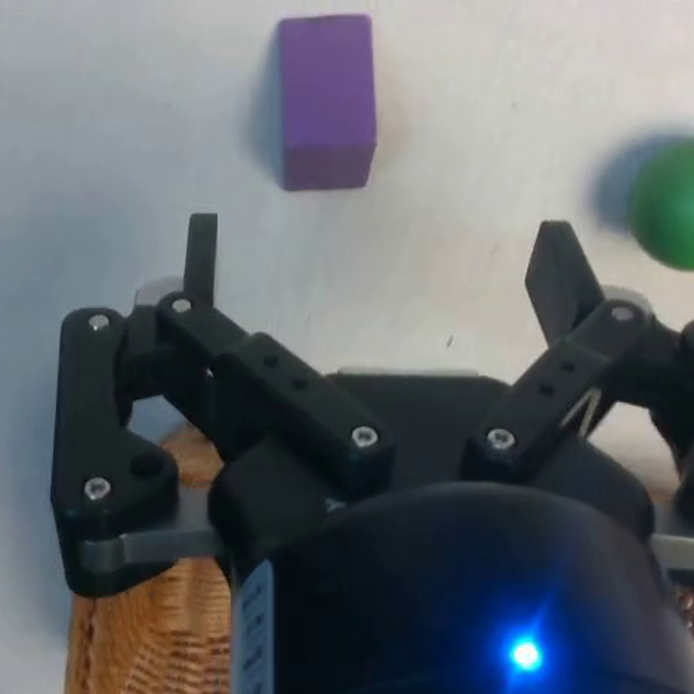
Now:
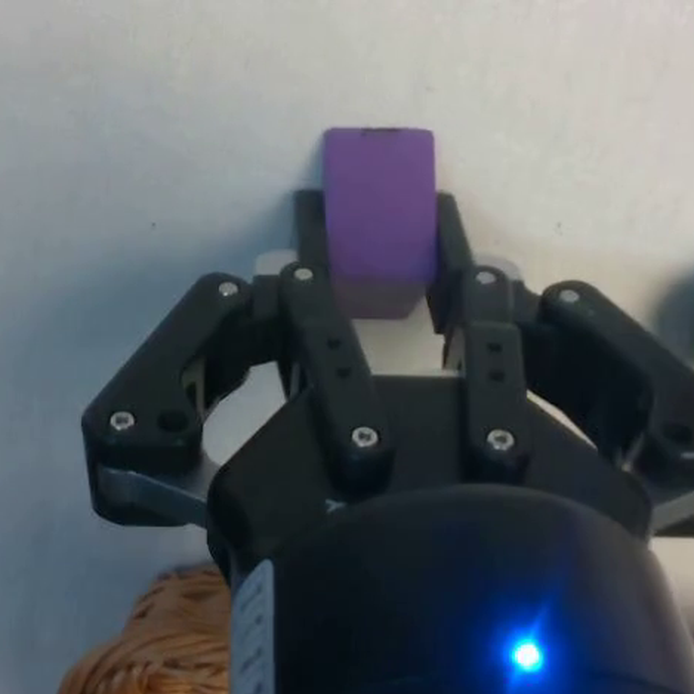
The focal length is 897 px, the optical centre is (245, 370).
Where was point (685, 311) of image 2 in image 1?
[622, 184]
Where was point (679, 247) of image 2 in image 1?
[616, 126]
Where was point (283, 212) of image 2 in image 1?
[277, 95]
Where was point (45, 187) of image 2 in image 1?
[75, 73]
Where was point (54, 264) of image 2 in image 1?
[82, 142]
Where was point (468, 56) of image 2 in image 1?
out of view
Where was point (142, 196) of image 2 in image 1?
[157, 81]
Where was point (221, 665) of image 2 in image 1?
hidden
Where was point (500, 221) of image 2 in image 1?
[462, 102]
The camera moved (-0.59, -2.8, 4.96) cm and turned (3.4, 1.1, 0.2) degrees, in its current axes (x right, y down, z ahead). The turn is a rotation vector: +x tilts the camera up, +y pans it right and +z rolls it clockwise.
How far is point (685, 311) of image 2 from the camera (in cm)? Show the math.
Match in image 1: (622, 184)
Lens distortion: small
With the camera's turn undone = (622, 184) rotated by (-3.4, -1.1, -0.2) degrees = (598, 239)
Shift in x = 598 - 685 = -87 px
Pixels from centre = 598 - 245 = 353 px
Depth = (focal length * move right - pixels from centre * move ahead) / shift = (897 * (-0.59) - 353 * 4.96) / (-87) = (-529.23 - 1750.88) / (-87) = -2280.11 / (-87) = 26.2 cm
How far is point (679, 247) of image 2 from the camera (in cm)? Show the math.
Match in image 1: (616, 126)
Lens distortion: small
With the camera's turn undone = (616, 126) rotated by (-3.4, -1.1, -0.2) degrees = (590, 183)
Shift in x = 590 - 679 = -89 px
Pixels from centre = 590 - 245 = 345 px
Depth = (focal length * move right - pixels from centre * move ahead) / shift = (897 * (-0.59) - 345 * 4.96) / (-89) = (-529.23 - 1711.2) / (-89) = -2240.43 / (-89) = 25.2 cm
